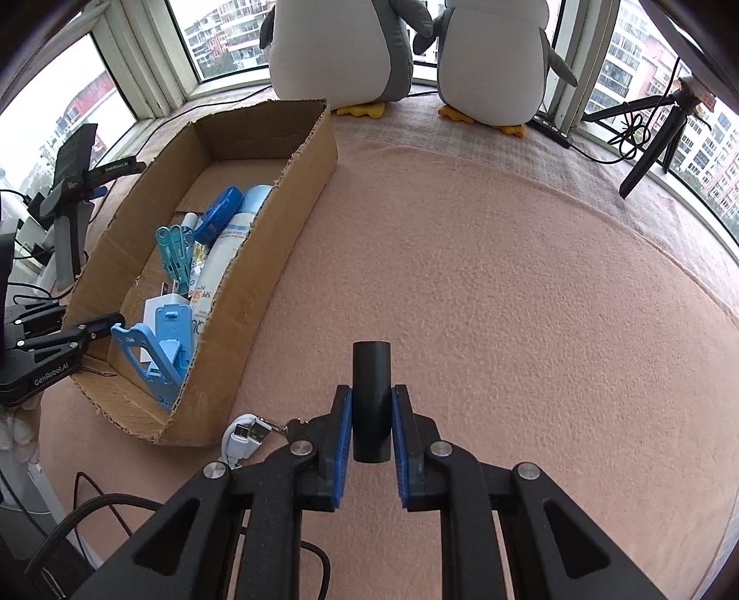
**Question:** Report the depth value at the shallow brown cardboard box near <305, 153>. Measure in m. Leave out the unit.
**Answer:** 0.159

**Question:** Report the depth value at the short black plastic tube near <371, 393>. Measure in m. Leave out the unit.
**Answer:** 0.117

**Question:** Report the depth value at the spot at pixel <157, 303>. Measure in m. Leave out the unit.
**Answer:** 0.160

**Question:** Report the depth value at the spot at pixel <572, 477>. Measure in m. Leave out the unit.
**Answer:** 0.135

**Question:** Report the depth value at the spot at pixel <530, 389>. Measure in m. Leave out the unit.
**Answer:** 0.159

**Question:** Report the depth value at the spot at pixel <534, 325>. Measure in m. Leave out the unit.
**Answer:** 0.173

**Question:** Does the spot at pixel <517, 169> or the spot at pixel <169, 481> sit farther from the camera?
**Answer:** spot at pixel <517, 169>

